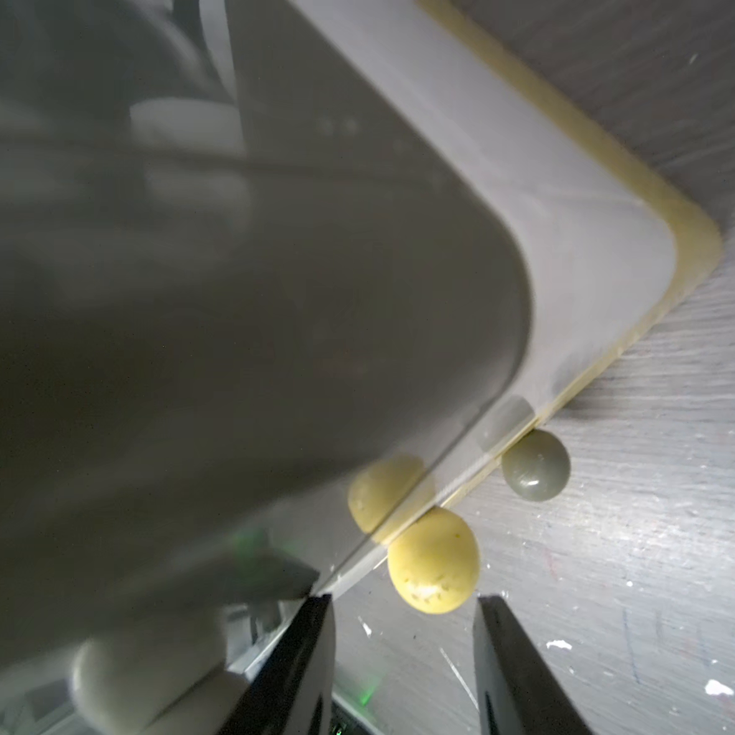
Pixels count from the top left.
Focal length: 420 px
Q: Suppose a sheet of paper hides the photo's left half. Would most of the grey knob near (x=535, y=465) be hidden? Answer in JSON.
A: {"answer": "no"}
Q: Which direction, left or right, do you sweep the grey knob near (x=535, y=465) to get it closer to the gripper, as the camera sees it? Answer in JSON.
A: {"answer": "left"}
